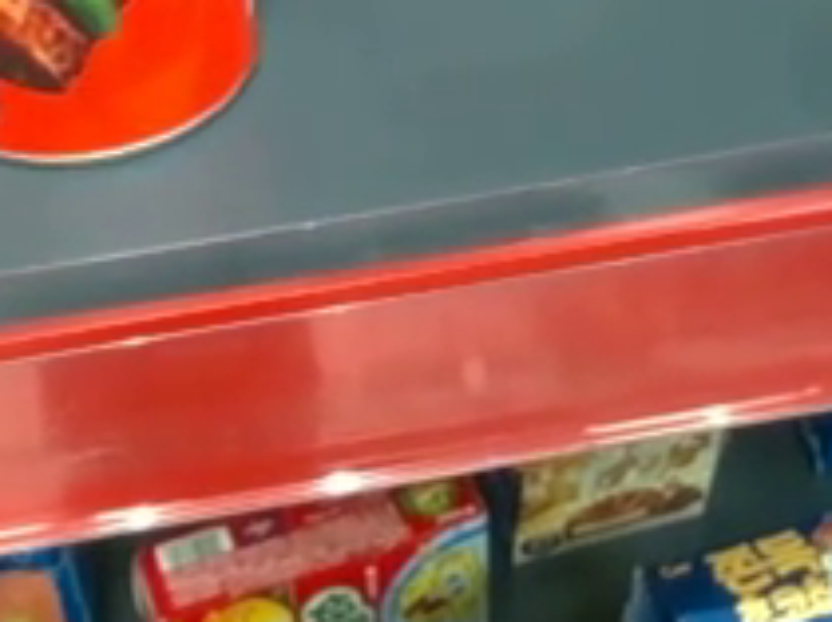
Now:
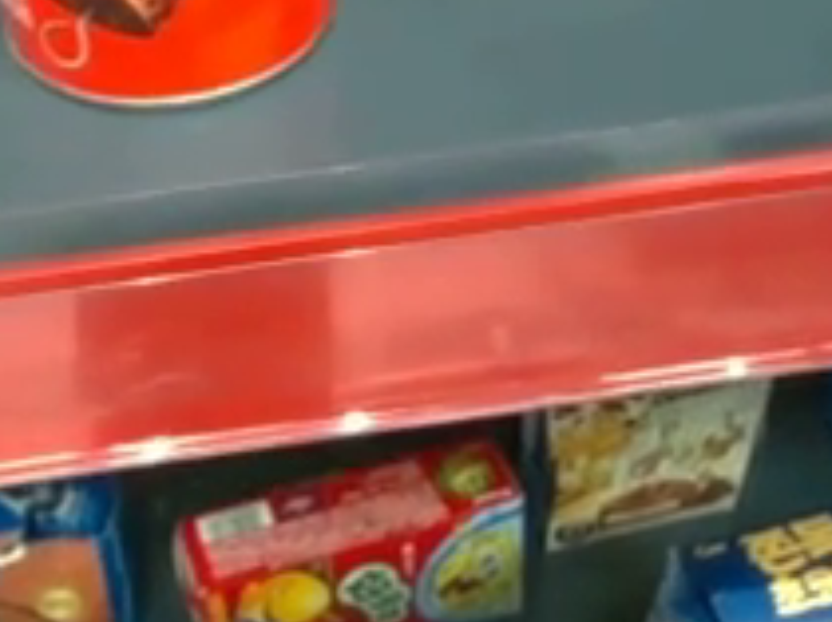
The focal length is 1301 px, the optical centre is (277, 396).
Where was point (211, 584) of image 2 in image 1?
[172, 613]
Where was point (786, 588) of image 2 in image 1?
[753, 607]
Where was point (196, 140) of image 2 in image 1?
[113, 199]
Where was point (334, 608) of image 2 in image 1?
out of view
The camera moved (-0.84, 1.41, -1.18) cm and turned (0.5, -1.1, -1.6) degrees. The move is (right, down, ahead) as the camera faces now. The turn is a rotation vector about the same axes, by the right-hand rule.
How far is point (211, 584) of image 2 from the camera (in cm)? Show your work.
Match in image 1: (172, 613)
Lens distortion: small
Corrected for the turn = (172, 613) rotated by (-0.5, 1.1, 1.6) degrees = (191, 622)
Shift in y = 622 - 584 = 38 px
Pixels from centre = 622 - 396 = 226 px
Depth = (focal length * move down - pixels from centre * move ahead) / shift = (1301 * 1.41 - 226 * (-1.18)) / 38 = (1834.41 - (-266.68)) / 38 = 2101.09 / 38 = 55.3 cm
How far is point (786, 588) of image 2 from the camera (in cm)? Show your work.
Match in image 1: (753, 607)
Lens distortion: small
Corrected for the turn = (753, 607) rotated by (-0.5, 1.1, 1.6) degrees = (776, 634)
Shift in y = 634 - 588 = 46 px
Pixels from centre = 634 - 396 = 238 px
Depth = (focal length * move down - pixels from centre * move ahead) / shift = (1301 * 1.41 - 238 * (-1.18)) / 46 = (1834.41 - (-280.84)) / 46 = 2115.25 / 46 = 46.0 cm
